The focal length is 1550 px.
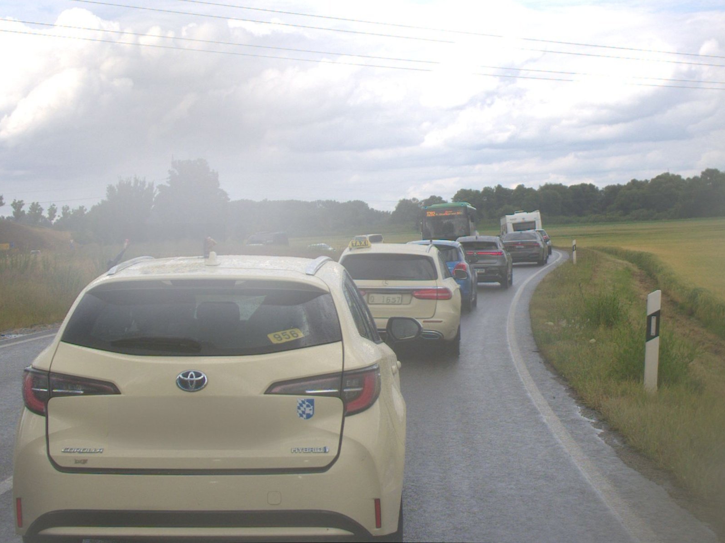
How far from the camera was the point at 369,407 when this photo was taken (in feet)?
21.0

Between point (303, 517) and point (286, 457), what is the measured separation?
9.6 inches

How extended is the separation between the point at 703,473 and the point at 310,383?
4176mm

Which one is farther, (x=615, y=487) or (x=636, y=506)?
(x=615, y=487)

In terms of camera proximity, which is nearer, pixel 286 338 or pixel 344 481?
pixel 344 481

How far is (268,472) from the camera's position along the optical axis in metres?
6.18

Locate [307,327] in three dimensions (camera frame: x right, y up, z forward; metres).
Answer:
(-0.25, -0.25, 7.07)

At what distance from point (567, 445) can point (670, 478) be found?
1.75 meters

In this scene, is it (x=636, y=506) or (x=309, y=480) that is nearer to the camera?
(x=309, y=480)

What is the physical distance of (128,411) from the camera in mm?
6197

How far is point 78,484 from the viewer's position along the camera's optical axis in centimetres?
619

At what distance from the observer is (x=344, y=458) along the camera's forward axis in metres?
6.22

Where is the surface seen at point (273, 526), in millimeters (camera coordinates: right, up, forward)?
(-349, -998, 6119)

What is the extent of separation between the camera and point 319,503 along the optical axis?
20.1ft

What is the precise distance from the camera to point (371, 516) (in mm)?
6268

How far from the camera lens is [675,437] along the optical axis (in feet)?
36.9

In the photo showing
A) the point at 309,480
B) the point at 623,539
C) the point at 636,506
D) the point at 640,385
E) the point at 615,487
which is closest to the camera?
the point at 309,480

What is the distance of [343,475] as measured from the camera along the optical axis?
6.22 m

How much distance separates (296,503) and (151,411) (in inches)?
27.1

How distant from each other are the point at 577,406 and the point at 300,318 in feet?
26.7

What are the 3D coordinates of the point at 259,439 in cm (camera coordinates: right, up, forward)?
(-40, -66, 608)

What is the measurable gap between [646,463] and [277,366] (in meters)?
5.09

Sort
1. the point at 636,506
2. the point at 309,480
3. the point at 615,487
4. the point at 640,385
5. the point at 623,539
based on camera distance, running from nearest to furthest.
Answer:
the point at 309,480
the point at 623,539
the point at 636,506
the point at 615,487
the point at 640,385
